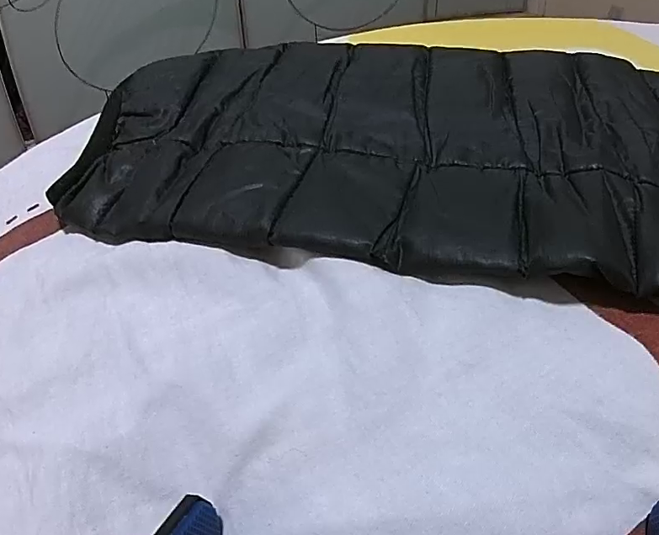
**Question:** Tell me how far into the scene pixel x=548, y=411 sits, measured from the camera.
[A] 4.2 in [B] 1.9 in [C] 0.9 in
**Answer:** [A] 4.2 in

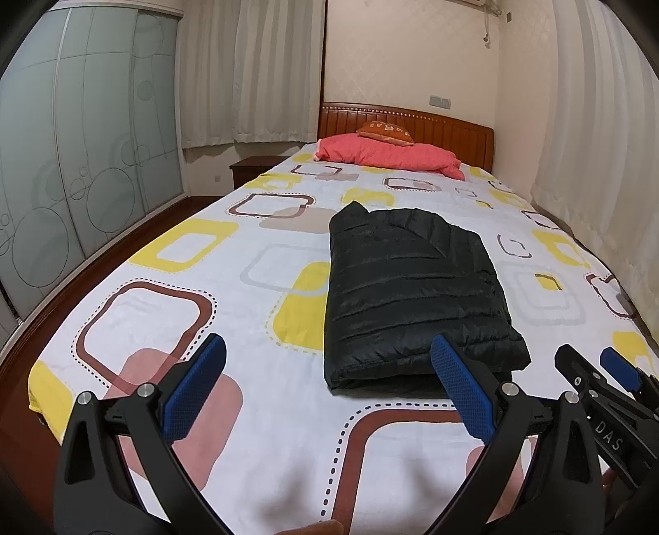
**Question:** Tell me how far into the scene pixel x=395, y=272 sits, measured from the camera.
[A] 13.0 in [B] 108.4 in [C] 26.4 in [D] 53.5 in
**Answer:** [A] 13.0 in

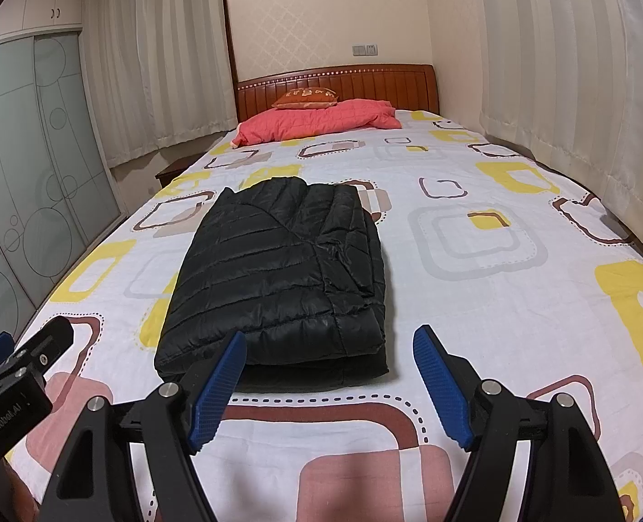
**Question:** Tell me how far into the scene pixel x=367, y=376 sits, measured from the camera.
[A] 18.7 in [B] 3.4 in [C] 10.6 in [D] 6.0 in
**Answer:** [C] 10.6 in

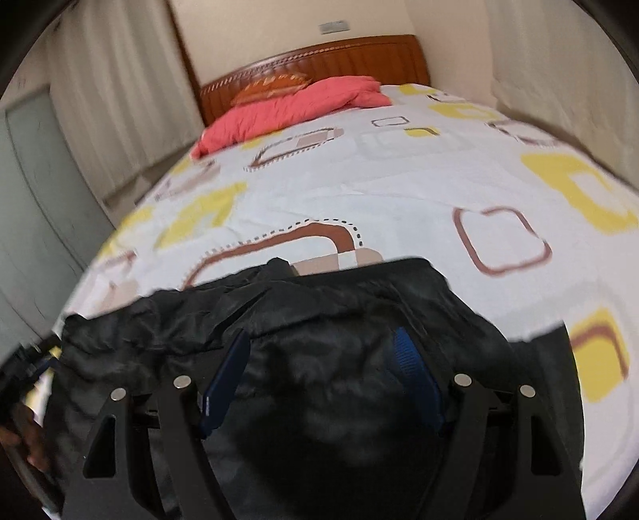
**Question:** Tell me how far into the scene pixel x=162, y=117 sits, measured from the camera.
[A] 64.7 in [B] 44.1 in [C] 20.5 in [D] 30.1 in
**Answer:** [B] 44.1 in

